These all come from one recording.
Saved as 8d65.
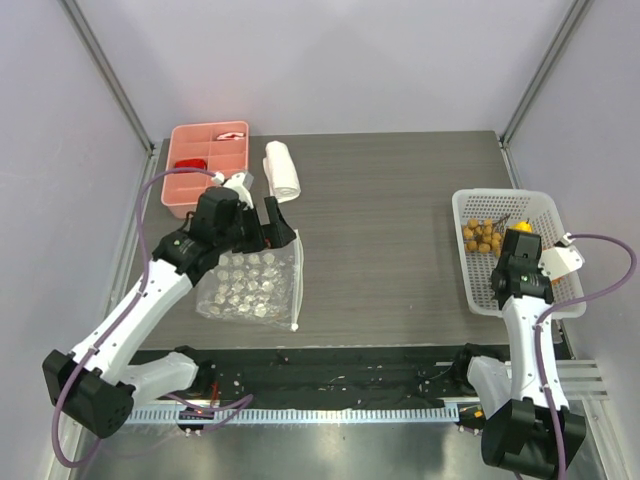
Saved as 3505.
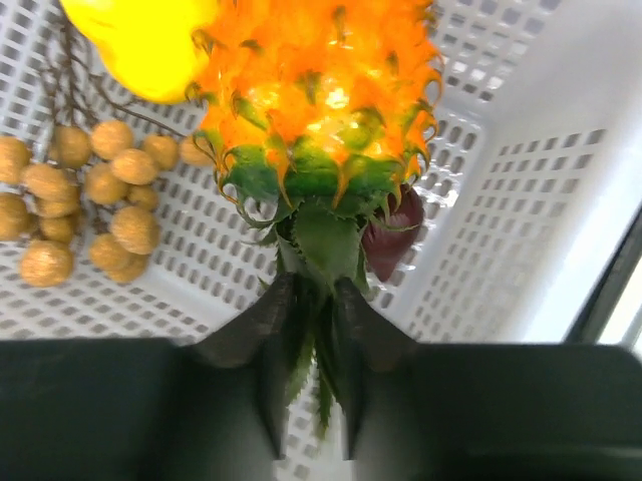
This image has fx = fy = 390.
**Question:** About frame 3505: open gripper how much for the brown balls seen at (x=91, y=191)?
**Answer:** 22 millimetres

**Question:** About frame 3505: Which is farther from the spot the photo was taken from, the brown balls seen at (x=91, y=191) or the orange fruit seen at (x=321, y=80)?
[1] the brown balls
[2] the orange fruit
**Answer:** 1

